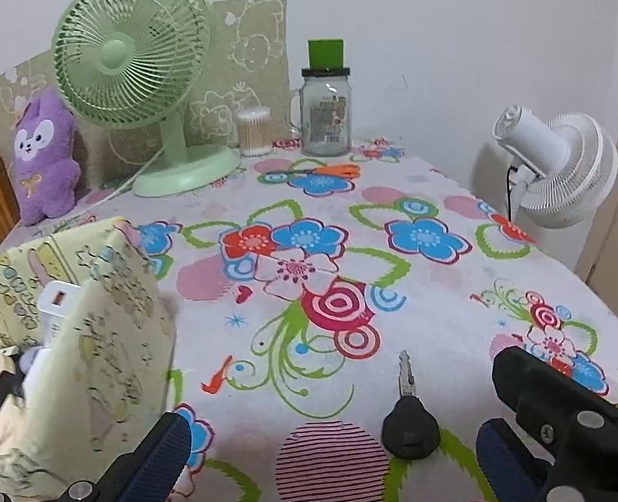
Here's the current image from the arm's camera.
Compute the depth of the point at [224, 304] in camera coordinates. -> ~261mm
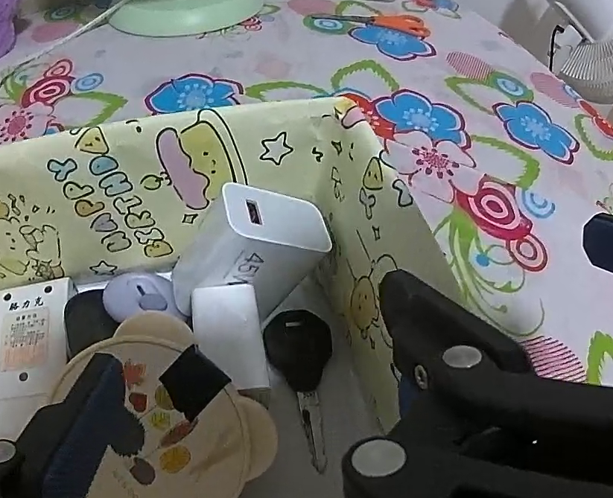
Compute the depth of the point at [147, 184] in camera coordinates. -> ~176mm
